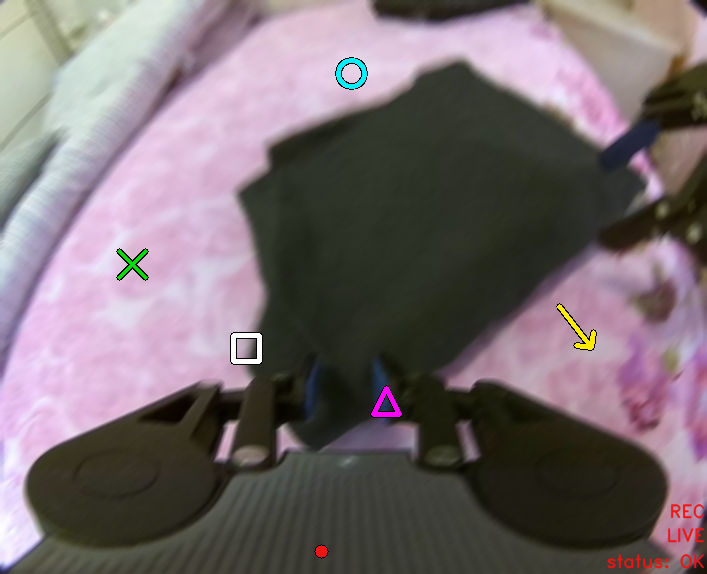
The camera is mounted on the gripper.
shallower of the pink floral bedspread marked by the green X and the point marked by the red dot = point marked by the red dot
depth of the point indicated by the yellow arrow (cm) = 15.8
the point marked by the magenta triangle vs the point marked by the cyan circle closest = point marked by the magenta triangle
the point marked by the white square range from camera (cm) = 21.5
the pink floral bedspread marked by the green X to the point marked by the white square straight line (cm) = 20.4
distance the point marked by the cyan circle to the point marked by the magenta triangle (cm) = 47.3
